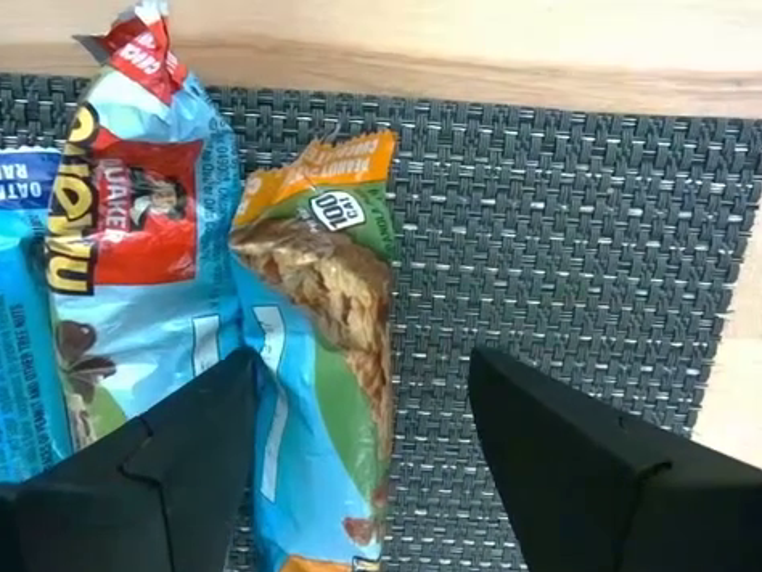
Imagine someone sliding the orange-and-green bar at (320, 306) over to the red-and-blue bar at (135, 225). Right or left, in the image?
Left
With this view, which vertical direction should the gripper go to avoid bumping into the orange-and-green bar at (320, 306)?
Down
